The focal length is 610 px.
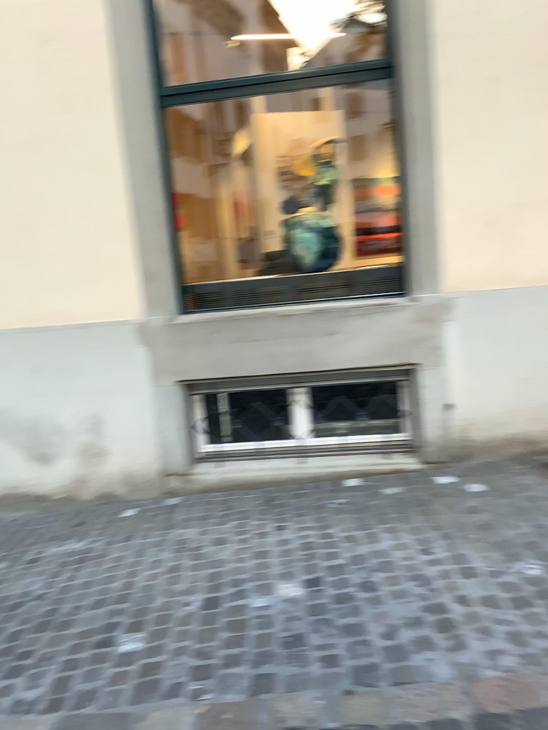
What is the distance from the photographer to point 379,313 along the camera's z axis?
3.69m

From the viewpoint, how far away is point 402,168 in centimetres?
355

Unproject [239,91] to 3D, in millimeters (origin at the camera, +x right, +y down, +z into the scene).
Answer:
(-205, -1651, 3762)

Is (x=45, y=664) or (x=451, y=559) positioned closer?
(x=45, y=664)

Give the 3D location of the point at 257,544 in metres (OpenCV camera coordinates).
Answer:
(-0.08, 0.95, 3.06)

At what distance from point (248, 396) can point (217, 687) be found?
2.20 meters

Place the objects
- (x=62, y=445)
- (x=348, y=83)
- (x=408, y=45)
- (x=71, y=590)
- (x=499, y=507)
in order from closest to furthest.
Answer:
1. (x=71, y=590)
2. (x=499, y=507)
3. (x=408, y=45)
4. (x=348, y=83)
5. (x=62, y=445)

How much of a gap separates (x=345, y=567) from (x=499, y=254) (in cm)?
208

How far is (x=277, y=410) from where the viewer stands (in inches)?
161

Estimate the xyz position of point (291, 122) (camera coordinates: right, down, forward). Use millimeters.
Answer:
(123, -1575, 4070)

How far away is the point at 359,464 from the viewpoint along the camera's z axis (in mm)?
3881

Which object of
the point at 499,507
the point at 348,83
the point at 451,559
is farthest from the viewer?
the point at 348,83

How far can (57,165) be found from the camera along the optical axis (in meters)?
3.68

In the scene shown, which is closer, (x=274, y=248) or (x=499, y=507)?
(x=499, y=507)

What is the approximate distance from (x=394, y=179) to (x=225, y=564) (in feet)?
7.75

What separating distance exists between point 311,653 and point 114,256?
2561mm

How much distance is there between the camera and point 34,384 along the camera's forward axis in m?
3.91

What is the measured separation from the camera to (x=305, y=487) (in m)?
3.75

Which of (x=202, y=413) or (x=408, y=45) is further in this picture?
(x=202, y=413)

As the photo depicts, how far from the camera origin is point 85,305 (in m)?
3.80

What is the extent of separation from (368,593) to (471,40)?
3025 mm

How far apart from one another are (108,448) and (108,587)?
1237mm

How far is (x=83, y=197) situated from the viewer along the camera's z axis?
3699 mm
